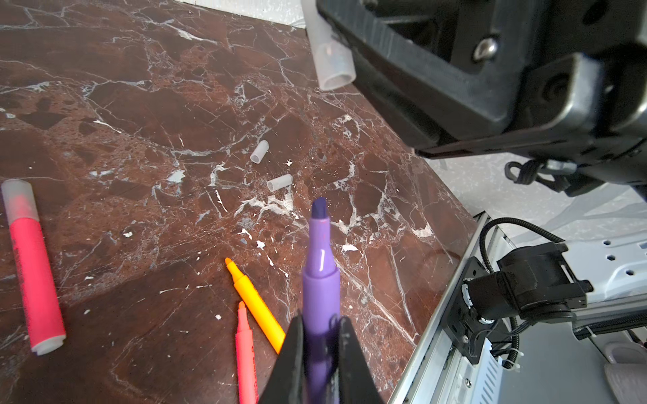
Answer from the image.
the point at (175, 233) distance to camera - 23.7 centimetres
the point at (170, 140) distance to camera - 28.7 centimetres
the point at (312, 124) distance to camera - 45.4 centimetres
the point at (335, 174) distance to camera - 40.8 centimetres
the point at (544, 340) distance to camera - 45.4 centimetres
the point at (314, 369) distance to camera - 8.2 centimetres
